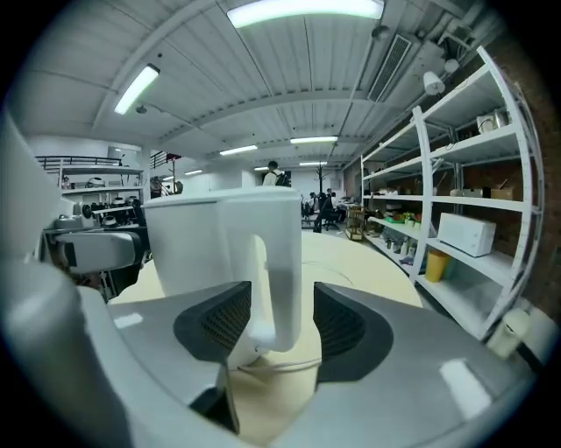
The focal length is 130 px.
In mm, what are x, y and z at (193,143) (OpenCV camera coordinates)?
(-2701, -2433, 3297)

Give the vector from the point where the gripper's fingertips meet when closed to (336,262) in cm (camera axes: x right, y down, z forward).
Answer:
(20.9, 9.8, 34.7)

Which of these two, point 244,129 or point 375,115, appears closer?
point 375,115

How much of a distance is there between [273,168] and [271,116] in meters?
1.440

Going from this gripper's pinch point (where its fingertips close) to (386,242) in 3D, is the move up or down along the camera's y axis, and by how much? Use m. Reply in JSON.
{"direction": "down", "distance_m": 0.314}

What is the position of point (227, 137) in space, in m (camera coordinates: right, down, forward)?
(-1.594, -2.510, 3.413)

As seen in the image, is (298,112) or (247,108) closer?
(247,108)

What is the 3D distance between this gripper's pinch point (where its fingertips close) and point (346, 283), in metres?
0.320

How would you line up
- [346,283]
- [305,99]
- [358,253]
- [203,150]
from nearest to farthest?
[346,283] → [358,253] → [305,99] → [203,150]

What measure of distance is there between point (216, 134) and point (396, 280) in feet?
14.385

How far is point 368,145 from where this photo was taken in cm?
309.8

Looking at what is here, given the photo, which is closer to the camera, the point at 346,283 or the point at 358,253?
the point at 346,283

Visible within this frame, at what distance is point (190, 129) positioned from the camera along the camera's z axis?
7.863ft

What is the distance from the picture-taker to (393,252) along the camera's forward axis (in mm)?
1630

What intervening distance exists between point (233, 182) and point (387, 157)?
4.878 m

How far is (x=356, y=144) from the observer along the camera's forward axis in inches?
146.08

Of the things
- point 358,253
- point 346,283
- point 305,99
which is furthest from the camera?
point 305,99

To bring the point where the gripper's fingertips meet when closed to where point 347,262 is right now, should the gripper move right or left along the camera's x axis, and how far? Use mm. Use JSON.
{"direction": "right", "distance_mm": 251}

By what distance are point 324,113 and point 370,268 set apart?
332.3 cm

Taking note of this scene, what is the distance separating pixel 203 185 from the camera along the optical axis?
5181 mm

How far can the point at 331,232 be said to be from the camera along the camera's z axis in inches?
143.12

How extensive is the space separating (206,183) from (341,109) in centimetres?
542.9

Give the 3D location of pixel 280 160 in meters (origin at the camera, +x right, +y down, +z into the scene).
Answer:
(-0.036, -2.406, 4.924)

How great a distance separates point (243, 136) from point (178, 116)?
184.9cm

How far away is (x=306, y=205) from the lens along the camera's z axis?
4.586m

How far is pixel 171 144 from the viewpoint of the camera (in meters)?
3.008

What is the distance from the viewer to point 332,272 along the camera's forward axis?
0.396 m
